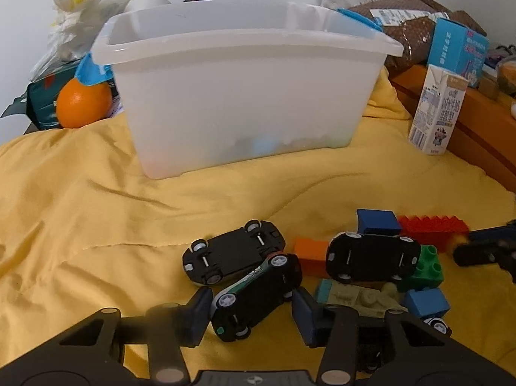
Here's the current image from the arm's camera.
Of the big white bin seen at column 245, row 90 and the black toy car, the narrower object in reality is the black toy car.
To reach the light blue block seen at column 427, row 301, the black toy car would have to move horizontally in the image, toward the right.
Pushing the black toy car to the yellow cloth seen at column 83, row 207 moves it, in depth from the camera, farther
Against the black toy car, in depth from the camera, the big white bin seen at column 245, row 90 is farther.
The side of the image the yellow cloth seen at column 83, row 207 must move toward to reach the big white bin seen at column 245, row 90 is the right.
